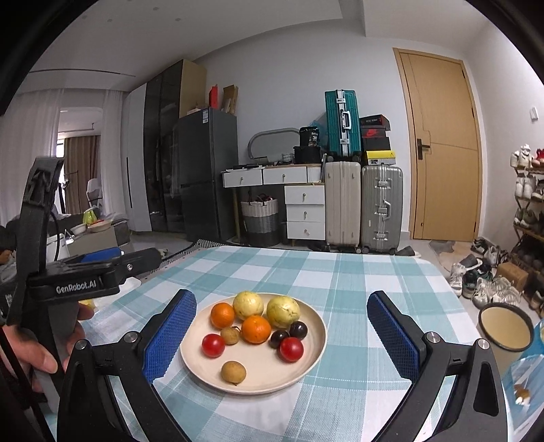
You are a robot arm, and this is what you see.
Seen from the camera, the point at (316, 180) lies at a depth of 1.74 meters.
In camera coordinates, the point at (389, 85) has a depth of 1.56 meters.
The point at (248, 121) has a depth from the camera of 2.19 meters.
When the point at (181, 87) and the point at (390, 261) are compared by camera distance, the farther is the point at (181, 87).
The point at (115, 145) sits 2.34 meters from the camera.
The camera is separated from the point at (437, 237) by 1.89 meters.
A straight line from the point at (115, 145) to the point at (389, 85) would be 3.92 meters long.
